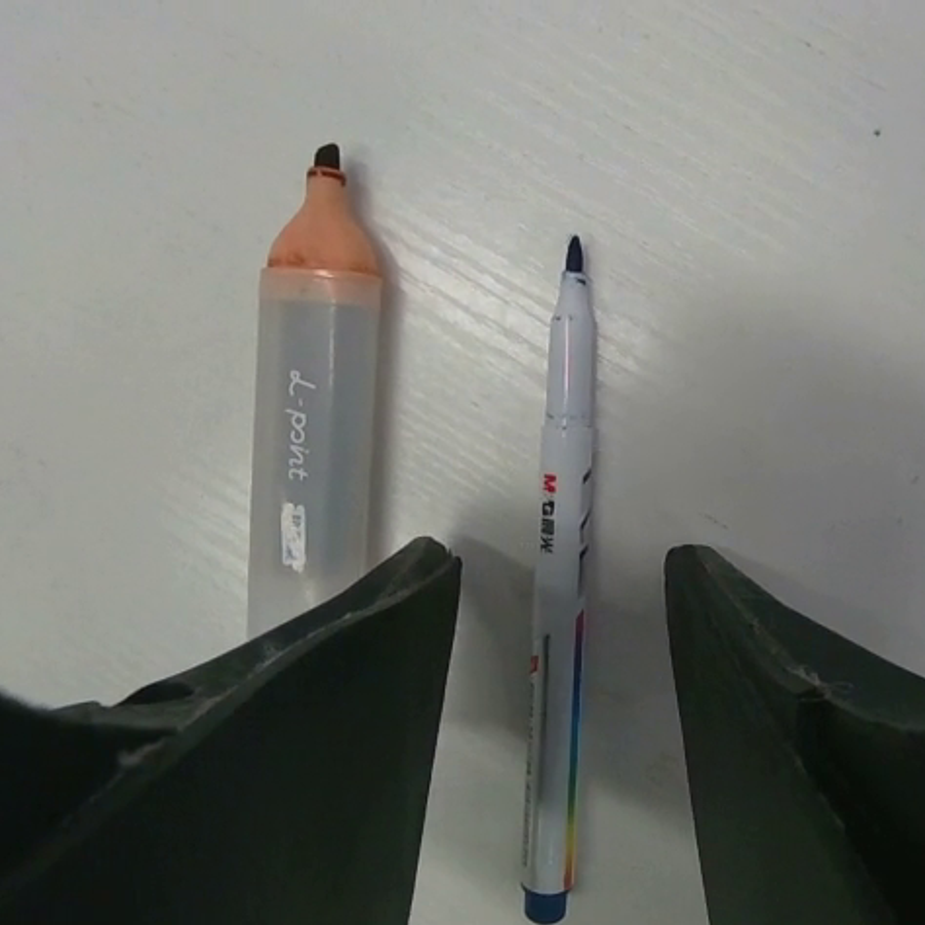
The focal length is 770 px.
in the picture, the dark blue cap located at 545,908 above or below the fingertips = below
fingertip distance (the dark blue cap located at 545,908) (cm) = 7.3
